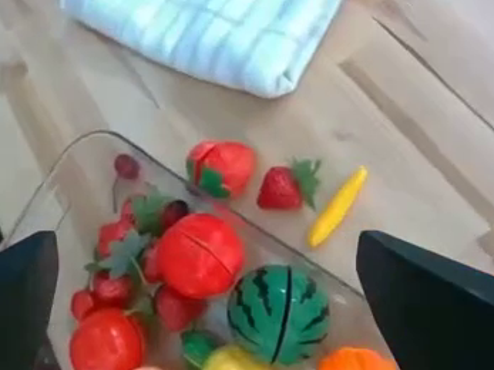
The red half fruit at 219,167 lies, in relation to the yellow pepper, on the left side of it in the image.
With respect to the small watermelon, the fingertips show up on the left side of the frame.
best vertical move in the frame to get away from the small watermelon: up
